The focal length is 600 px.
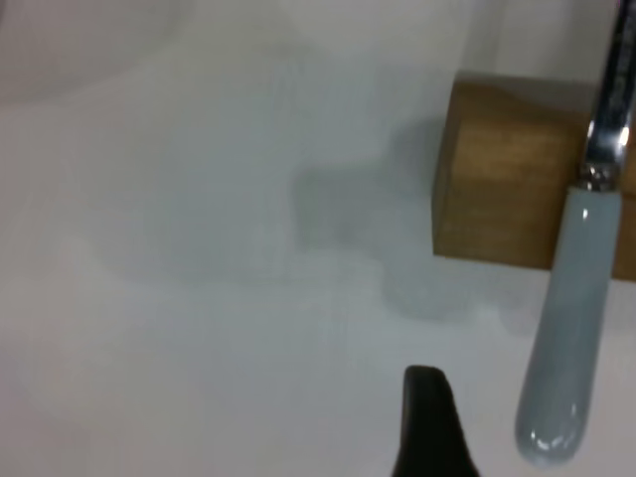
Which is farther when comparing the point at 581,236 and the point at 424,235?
the point at 424,235

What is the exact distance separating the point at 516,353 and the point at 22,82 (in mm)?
165

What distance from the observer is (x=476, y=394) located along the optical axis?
0.196m

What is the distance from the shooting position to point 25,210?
0.191 metres

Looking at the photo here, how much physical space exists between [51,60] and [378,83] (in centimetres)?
9.0

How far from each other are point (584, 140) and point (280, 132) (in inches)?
3.01

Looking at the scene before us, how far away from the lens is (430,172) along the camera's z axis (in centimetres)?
16.5

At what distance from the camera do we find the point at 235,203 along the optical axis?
179 millimetres

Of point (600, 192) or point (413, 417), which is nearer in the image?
point (413, 417)

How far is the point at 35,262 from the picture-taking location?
20.0 cm

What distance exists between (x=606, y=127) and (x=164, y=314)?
14.2 centimetres

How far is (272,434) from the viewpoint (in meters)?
0.219

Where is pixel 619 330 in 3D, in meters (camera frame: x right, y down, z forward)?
(0.089, 0.025, 0.178)

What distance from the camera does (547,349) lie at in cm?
13.8

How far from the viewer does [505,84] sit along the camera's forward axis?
15.2 centimetres

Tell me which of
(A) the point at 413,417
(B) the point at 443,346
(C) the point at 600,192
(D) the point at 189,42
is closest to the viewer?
(A) the point at 413,417

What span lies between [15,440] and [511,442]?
0.618 feet

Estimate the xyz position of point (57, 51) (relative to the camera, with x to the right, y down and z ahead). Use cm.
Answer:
(-6.9, -5.2, 16.6)

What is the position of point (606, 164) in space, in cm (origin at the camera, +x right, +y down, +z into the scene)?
(6.1, -1.7, 12.7)

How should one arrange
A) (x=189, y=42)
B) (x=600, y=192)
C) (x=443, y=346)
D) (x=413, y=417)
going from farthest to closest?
1. (x=443, y=346)
2. (x=189, y=42)
3. (x=600, y=192)
4. (x=413, y=417)

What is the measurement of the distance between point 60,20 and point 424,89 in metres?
0.098

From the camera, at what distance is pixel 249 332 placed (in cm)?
20.0

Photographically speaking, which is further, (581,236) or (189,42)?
(189,42)
